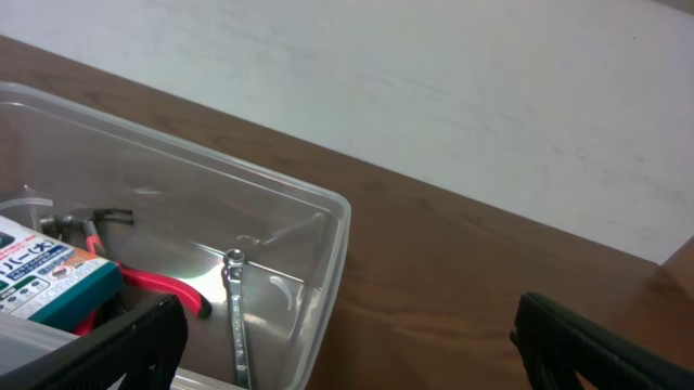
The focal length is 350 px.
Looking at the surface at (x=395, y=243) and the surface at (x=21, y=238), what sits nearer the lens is the surface at (x=21, y=238).
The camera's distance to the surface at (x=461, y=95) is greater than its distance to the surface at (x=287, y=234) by 22.2 cm.
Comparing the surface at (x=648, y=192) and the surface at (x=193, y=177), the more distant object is the surface at (x=648, y=192).
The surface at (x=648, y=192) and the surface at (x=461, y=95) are 35.0 cm apart.
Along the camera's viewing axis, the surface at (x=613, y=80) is 50.1 cm out.
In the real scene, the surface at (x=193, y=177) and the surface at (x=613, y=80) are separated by 57.3 cm, point to point.
